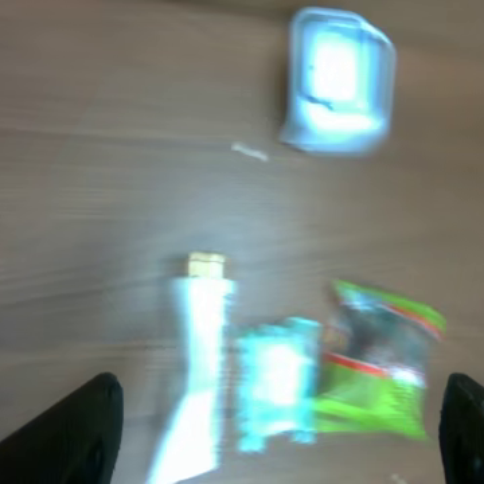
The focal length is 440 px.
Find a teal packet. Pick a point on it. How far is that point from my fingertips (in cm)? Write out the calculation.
Where the fingertips would meet: pixel (271, 397), depth ≈ 9.5 cm
Teal packet: pixel (278, 347), depth ≈ 44.4 cm
Forward = object depth - fingertip depth = 44.4 - 9.5 = 34.9 cm
Right of the fingertips ≈ 0.4 cm
Down from the fingertips ≈ 7.2 cm
Straight-line distance = sqrt(forward^2 + right^2 + down^2) = sqrt(34.9^2 + 0.4^2 + 7.2^2) = 35.6 cm
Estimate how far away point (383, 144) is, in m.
0.554
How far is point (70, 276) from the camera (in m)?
0.424
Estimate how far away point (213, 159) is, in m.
0.483
